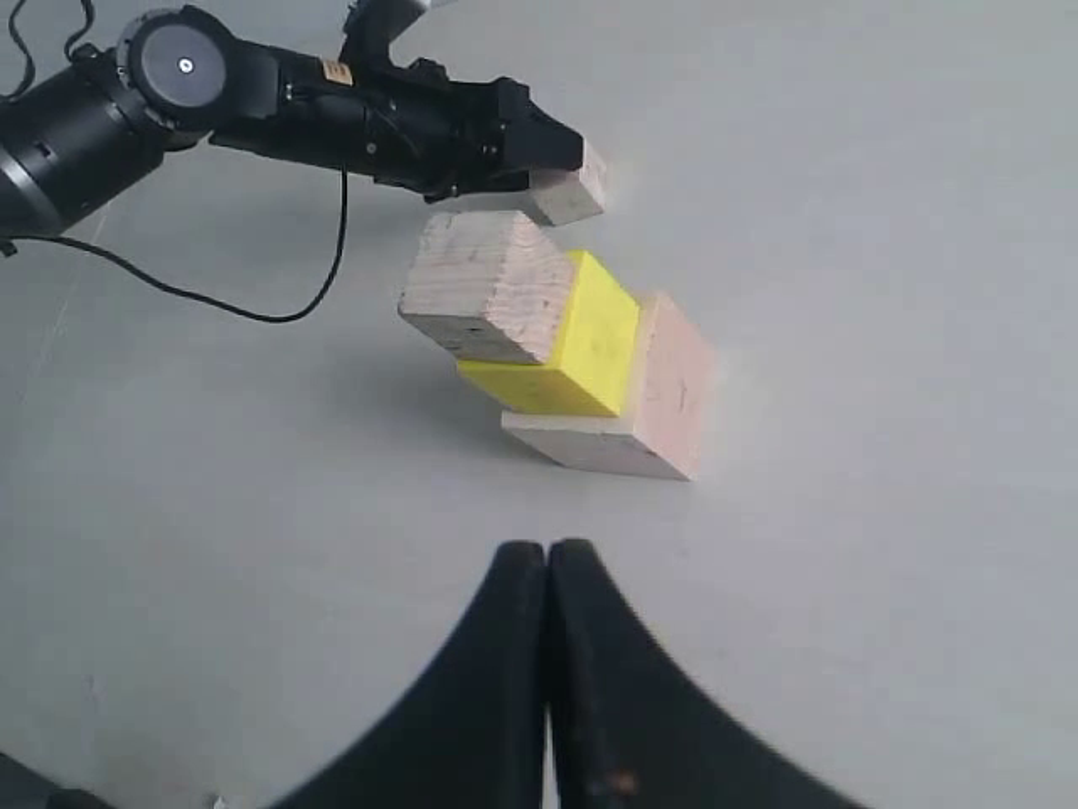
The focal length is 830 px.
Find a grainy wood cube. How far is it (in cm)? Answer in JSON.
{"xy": [489, 287], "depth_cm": 32.7}
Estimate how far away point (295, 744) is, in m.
0.526
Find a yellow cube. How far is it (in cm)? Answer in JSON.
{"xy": [581, 380], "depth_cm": 37.0}
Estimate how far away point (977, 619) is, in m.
0.366
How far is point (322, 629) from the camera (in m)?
0.550
